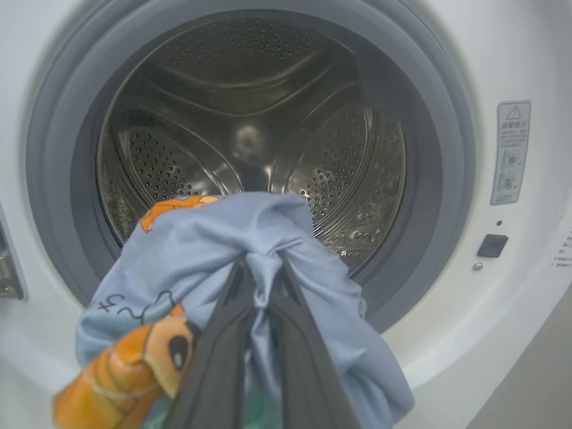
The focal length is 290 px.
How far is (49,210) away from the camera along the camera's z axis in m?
0.183

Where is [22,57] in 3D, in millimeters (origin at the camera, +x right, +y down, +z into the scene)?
(-142, -85, 141)

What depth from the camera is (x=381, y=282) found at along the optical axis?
0.964 feet

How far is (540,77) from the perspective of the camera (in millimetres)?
194

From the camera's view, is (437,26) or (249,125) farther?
(249,125)

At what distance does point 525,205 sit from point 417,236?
3.45 inches

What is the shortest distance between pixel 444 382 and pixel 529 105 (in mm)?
273

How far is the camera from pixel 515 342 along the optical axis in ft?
0.985

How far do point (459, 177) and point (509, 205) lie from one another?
2.42 inches

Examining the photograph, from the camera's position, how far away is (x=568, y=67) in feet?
0.608

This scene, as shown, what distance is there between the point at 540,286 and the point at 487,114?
0.172 meters

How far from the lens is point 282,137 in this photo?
1.613 ft

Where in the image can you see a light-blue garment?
(221, 255)

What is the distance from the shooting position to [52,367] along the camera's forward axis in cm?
23.8

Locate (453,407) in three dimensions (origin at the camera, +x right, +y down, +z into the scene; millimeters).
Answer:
(190, 220, 338)

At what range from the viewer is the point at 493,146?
21.7cm

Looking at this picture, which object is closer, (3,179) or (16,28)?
(16,28)

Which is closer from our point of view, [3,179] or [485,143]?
[3,179]
